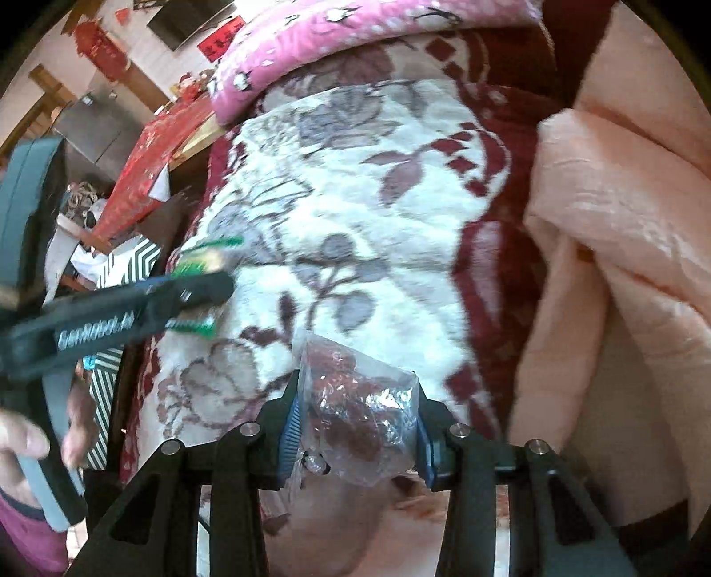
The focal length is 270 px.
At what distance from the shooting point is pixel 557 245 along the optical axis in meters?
0.11

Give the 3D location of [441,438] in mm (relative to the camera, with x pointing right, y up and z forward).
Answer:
(28, -40, 73)

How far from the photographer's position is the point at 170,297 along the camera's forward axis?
11.3 cm

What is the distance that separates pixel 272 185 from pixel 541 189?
243mm

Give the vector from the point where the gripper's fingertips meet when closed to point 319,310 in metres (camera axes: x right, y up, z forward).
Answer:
(-0.021, 0.034, 0.045)

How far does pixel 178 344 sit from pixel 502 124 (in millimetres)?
395

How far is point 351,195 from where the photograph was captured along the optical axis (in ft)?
0.69

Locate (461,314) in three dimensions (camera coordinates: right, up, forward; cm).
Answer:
(6.2, -0.4, 14.6)

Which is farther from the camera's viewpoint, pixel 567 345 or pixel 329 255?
pixel 329 255

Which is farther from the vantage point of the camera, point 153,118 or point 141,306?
point 153,118

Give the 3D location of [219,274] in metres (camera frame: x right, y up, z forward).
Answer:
(-0.077, 0.019, 0.148)

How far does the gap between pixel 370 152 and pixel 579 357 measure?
24.0cm

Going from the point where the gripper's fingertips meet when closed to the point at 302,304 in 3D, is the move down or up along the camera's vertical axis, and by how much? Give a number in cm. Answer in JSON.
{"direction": "up", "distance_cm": 3.8}

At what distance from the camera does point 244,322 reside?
0.637ft

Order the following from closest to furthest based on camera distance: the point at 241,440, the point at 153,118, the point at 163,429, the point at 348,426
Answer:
the point at 241,440, the point at 348,426, the point at 163,429, the point at 153,118

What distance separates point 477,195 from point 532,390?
5.66 inches

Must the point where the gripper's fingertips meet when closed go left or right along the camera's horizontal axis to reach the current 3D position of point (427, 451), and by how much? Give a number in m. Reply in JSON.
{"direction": "right", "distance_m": 0.022}

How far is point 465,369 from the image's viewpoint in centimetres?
14.1

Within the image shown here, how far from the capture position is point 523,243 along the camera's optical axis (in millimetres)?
143

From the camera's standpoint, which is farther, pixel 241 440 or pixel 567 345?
pixel 567 345

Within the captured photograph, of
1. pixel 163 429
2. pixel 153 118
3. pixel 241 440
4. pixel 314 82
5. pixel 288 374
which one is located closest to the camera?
pixel 241 440

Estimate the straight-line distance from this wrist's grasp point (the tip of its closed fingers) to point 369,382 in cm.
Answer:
3.3

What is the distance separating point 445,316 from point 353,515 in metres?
0.13

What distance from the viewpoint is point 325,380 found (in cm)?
10.3

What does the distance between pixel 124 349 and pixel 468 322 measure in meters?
0.38

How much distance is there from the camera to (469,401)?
5.34 inches

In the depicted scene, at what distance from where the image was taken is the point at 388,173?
21.4cm
